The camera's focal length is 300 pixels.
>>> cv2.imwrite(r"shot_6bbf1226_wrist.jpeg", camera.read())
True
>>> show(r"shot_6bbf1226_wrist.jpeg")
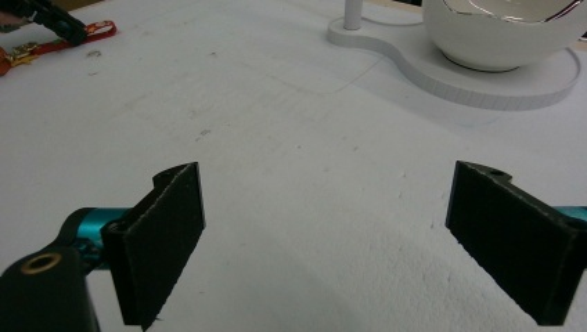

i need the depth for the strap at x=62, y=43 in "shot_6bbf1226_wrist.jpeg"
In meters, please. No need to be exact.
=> 0.39 m from the camera.
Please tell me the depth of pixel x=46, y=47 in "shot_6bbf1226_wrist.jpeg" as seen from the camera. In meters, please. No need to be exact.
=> 0.38 m from the camera.
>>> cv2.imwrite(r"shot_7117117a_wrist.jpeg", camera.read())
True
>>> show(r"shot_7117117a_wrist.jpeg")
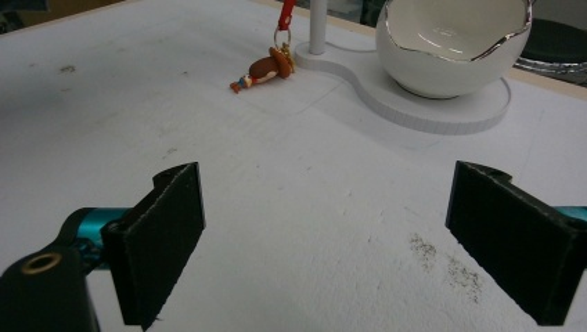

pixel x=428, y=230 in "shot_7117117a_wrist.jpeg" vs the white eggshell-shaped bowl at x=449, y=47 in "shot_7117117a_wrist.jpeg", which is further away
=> Probably the white eggshell-shaped bowl at x=449, y=47 in "shot_7117117a_wrist.jpeg".
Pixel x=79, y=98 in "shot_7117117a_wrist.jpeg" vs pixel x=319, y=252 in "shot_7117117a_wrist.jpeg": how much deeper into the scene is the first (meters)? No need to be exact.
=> Approximately 0.13 m.
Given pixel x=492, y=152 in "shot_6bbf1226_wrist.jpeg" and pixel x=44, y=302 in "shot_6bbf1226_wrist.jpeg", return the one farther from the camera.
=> Pixel x=492, y=152 in "shot_6bbf1226_wrist.jpeg".
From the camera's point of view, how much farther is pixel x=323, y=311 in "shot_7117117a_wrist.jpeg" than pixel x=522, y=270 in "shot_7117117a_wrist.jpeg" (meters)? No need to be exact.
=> 0.10 m.
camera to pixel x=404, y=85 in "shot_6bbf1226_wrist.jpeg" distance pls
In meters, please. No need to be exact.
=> Depth: 0.29 m.
